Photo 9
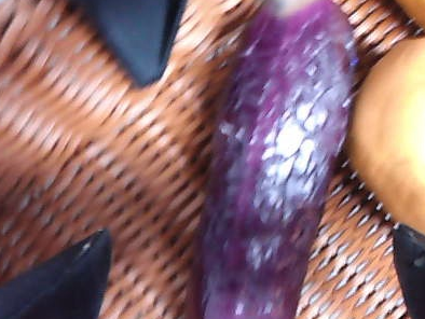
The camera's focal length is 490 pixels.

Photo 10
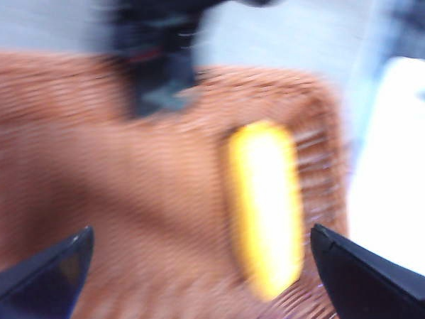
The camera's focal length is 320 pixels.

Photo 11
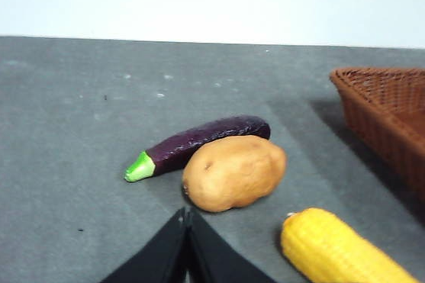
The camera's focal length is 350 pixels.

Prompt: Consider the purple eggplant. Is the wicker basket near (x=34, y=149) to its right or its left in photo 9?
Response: Left.

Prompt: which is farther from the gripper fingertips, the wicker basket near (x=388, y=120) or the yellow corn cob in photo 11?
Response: The wicker basket.

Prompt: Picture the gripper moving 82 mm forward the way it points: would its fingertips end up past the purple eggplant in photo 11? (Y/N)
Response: N.

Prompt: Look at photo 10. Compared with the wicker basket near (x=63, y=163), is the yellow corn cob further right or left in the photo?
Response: Right.

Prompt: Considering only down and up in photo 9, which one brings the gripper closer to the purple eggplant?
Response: Up.

